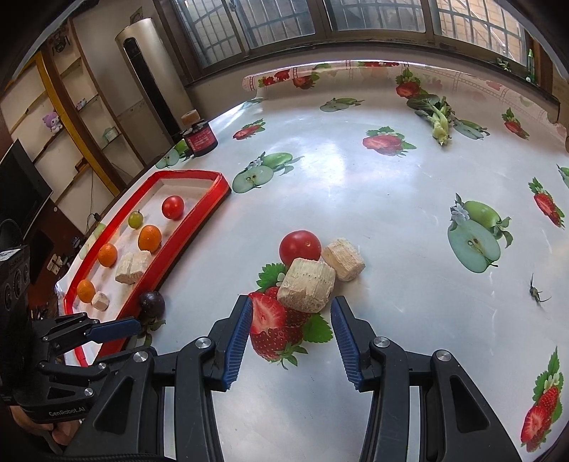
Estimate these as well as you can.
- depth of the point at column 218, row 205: 26 cm
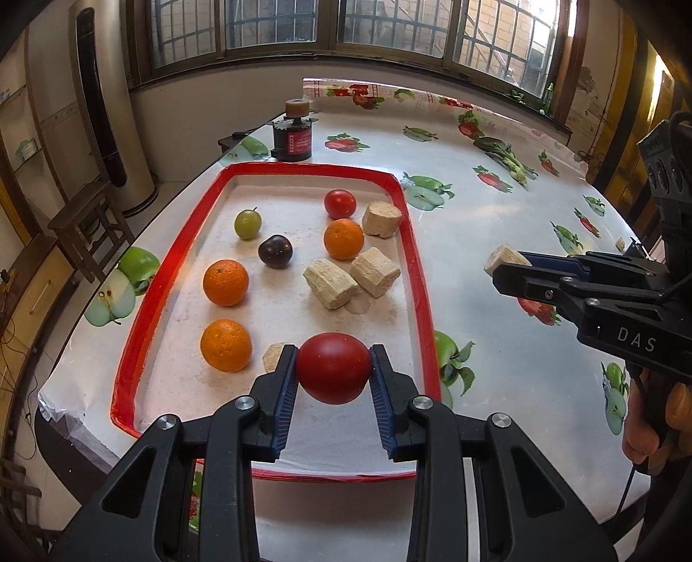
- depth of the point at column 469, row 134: 52 cm
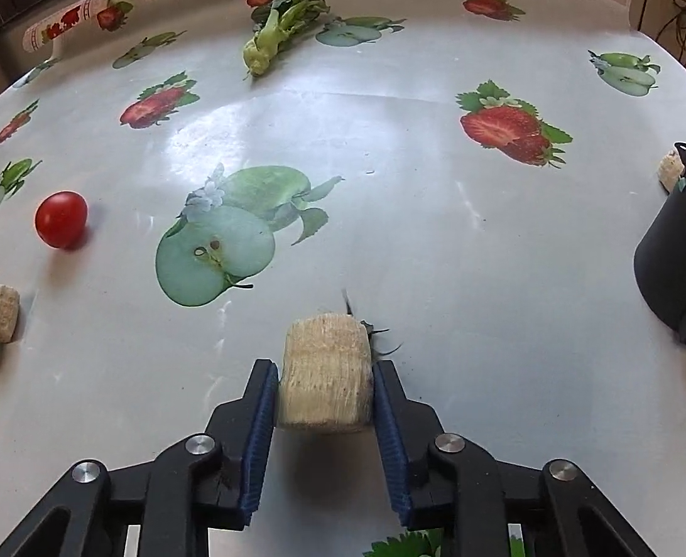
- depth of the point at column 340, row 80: 25 cm
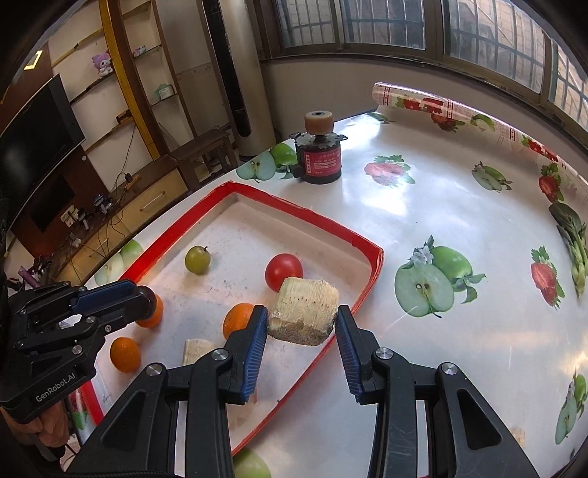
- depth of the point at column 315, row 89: 132 cm
